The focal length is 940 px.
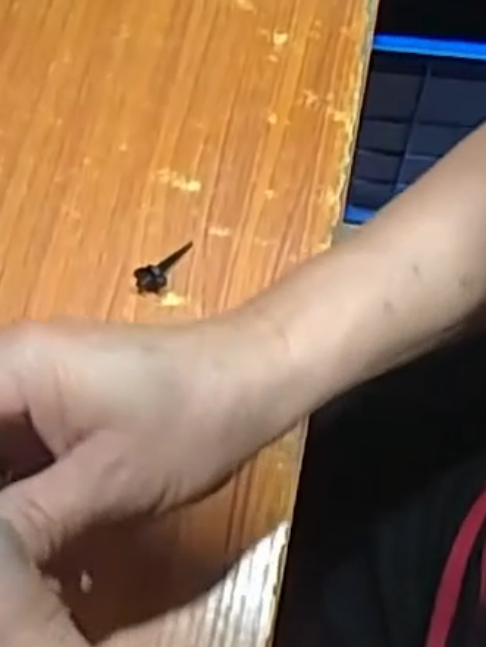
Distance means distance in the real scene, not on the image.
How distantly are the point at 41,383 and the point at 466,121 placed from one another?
2.334 feet

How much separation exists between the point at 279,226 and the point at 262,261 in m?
0.02

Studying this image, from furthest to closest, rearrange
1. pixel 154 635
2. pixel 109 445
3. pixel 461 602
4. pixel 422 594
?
pixel 422 594
pixel 461 602
pixel 154 635
pixel 109 445

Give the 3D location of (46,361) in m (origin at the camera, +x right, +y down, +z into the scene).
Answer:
(-0.056, 0.011, 0.267)

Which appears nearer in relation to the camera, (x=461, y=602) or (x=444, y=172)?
(x=444, y=172)

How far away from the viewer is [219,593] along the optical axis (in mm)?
343

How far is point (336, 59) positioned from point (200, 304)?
139 mm

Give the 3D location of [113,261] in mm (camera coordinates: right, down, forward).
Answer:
(-55, -26, 402)

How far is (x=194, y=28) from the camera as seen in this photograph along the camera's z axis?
1.485ft

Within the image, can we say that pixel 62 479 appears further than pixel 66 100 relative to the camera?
No

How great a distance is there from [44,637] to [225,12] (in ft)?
1.06

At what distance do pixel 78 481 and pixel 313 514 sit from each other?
202mm

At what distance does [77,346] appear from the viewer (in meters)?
0.27

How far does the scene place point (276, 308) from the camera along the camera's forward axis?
299 millimetres

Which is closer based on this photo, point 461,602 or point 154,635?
point 154,635

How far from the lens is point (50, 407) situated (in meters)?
0.27

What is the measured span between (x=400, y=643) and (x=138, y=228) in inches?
9.33

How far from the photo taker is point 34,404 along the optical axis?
265 millimetres

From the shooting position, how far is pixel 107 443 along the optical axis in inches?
10.42

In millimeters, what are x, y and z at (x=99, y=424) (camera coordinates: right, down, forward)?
(-41, 29, 265)

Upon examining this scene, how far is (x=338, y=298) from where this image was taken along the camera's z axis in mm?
299

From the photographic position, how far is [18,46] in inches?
17.59

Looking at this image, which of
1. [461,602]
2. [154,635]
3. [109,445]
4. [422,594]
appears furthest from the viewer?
[422,594]
